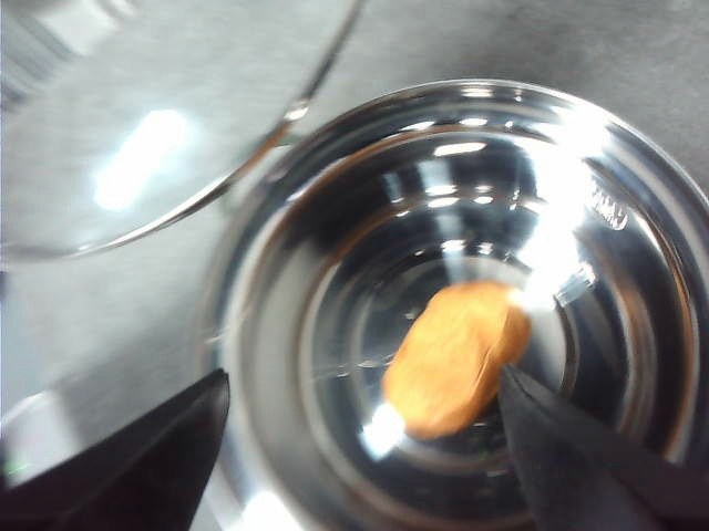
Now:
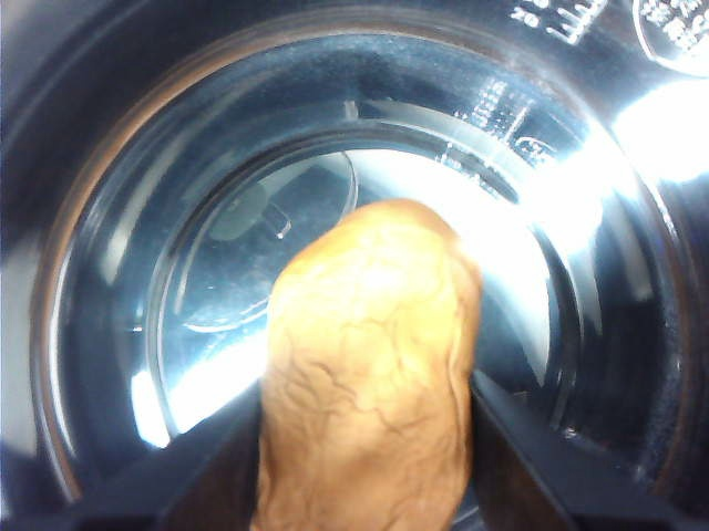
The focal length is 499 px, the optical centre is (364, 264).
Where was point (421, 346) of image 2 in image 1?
[476, 325]
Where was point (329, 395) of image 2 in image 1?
[438, 339]
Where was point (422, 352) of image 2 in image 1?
[476, 327]
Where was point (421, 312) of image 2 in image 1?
[477, 313]
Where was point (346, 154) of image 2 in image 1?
[457, 257]
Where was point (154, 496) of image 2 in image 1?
on the gripper
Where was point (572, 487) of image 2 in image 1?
on the gripper
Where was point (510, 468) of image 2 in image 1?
on the gripper
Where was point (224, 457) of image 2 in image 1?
on the gripper
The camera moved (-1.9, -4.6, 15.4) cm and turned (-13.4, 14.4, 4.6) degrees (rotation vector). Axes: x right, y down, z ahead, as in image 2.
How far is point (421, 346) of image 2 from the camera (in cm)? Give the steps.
Same point in image 1: (476, 325)
Lens distortion: small
Corrected for the turn = (476, 325) rotated by (13.4, -14.4, -4.6) degrees = (348, 203)
Shift in y = 203 - 346 = -143 px
Pixels from centre = 203 - 264 = -61 px
Depth = (focal length * move down - pixels from centre * move ahead) / shift = (499 * (-4.6) - (-61) * 15.4) / (-143) = (-2295.4 - (-939.4)) / (-143) = -1356 / (-143) = 9.5 cm
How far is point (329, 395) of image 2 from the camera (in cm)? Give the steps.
Same point in image 1: (438, 339)
Lens distortion: small
Corrected for the turn = (438, 339) rotated by (13.4, -14.4, -4.6) degrees = (312, 220)
Shift in y = 220 - 395 = -175 px
Pixels from centre = 220 - 264 = -44 px
Depth = (focal length * move down - pixels from centre * move ahead) / shift = (499 * (-4.6) - (-44) * 15.4) / (-175) = (-2295.4 - (-677.6)) / (-175) = -1617.8 / (-175) = 9.2 cm
